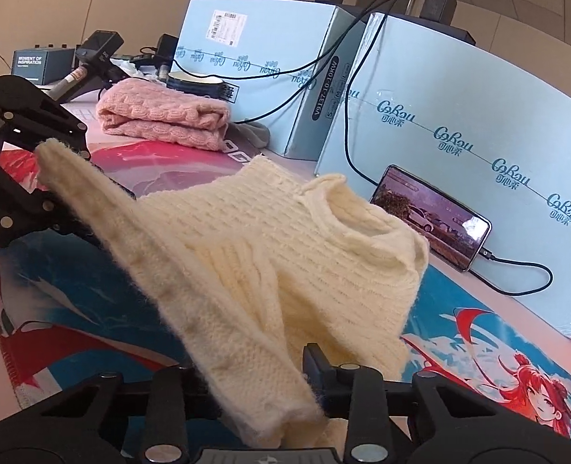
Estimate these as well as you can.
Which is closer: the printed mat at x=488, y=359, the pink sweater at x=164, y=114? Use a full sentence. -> Of the printed mat at x=488, y=359 and the pink sweater at x=164, y=114, the camera is closer to the printed mat.
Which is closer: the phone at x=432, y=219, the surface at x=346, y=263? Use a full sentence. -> Of the phone at x=432, y=219 and the surface at x=346, y=263, the camera is closer to the surface at x=346, y=263.
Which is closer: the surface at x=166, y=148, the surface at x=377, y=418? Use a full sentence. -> Of the surface at x=166, y=148 and the surface at x=377, y=418, the camera is closer to the surface at x=377, y=418.
